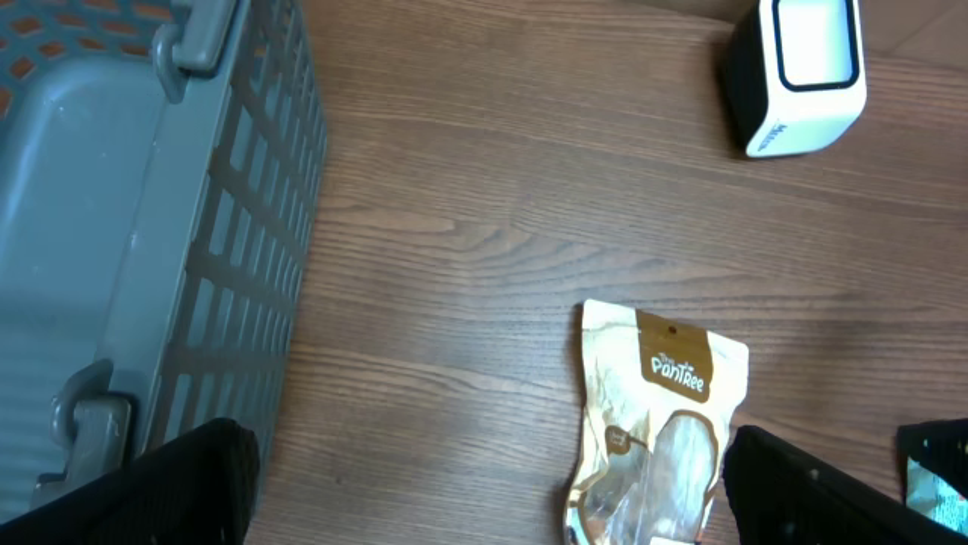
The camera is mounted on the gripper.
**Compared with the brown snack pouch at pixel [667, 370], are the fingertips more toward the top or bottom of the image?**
bottom

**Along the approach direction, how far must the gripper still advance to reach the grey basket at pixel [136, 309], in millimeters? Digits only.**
54

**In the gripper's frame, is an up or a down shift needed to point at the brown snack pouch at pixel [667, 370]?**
down

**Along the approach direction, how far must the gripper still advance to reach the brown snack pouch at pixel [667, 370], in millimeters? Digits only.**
231

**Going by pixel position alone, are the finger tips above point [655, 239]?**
no

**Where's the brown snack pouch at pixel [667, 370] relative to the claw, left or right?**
right

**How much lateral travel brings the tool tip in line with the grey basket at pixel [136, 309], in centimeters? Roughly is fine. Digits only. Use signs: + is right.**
-10

